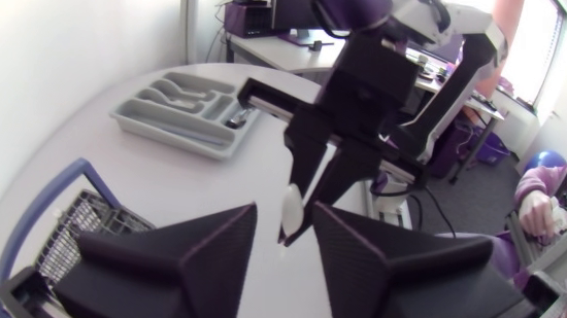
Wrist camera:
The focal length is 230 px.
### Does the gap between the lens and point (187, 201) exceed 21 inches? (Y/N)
N.

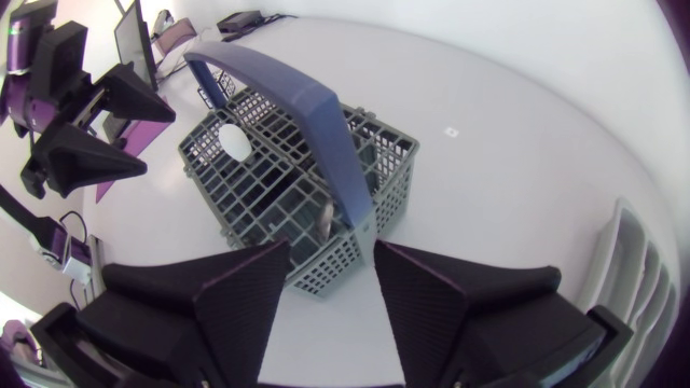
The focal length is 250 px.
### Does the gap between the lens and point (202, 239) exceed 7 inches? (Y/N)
Y.

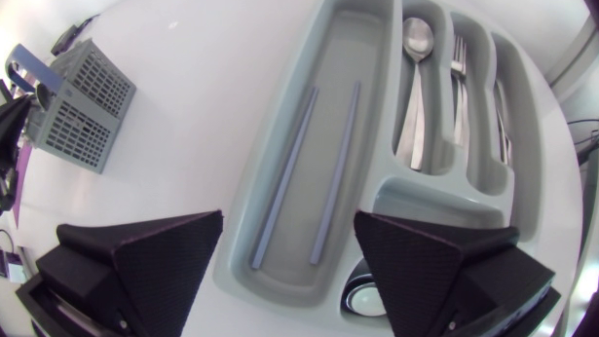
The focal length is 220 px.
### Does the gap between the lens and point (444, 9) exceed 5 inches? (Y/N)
Y.

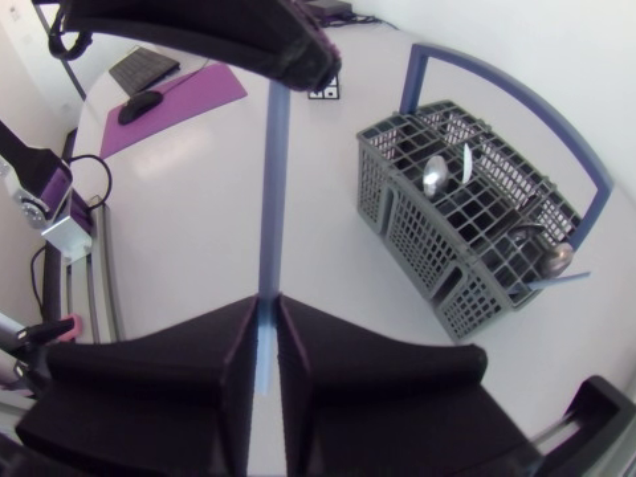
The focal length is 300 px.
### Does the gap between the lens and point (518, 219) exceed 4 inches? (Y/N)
Y.

